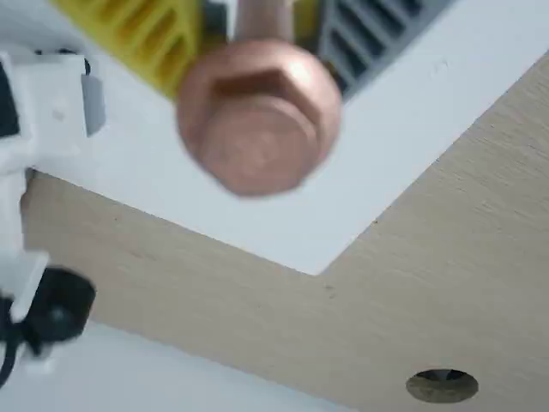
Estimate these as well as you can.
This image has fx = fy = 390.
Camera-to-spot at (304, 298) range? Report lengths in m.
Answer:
about 0.249 meters
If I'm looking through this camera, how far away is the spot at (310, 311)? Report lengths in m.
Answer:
about 0.256 meters
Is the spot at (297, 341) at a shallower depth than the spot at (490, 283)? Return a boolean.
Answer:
false
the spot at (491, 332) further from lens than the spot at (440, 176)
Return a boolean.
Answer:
true
